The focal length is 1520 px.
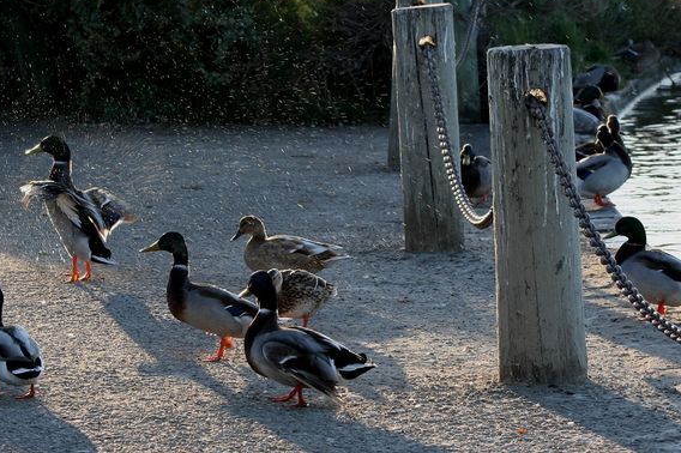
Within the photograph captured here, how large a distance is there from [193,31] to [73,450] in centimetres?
942

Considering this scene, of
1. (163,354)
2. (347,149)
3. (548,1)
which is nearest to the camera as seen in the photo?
(163,354)

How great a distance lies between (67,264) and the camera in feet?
29.8

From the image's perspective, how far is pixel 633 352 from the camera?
22.8 feet

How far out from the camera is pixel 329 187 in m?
11.6

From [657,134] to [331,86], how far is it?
3433 mm

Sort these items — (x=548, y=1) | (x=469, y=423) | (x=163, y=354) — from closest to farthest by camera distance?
(x=469, y=423) → (x=163, y=354) → (x=548, y=1)

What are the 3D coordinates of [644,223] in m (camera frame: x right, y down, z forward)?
(2.30, -0.02, 11.58)

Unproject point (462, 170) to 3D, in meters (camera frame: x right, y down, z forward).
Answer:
(0.88, -0.40, 11.07)

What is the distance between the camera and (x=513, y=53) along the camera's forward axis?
607cm

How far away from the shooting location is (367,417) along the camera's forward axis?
599cm

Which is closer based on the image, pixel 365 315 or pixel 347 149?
pixel 365 315

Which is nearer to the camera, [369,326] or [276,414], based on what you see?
[276,414]

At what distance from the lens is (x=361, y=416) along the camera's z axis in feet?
19.7

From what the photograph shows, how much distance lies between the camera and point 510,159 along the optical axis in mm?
6154

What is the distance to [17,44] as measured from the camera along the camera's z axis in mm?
14754

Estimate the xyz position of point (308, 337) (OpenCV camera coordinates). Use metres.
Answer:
(-0.13, 0.44, 6.10)

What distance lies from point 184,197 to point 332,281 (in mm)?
2836

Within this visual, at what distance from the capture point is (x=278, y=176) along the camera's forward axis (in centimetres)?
1198

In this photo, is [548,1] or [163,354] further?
[548,1]

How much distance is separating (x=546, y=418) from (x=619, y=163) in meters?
5.35

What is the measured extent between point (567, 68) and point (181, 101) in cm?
913

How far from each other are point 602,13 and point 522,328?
46.0ft
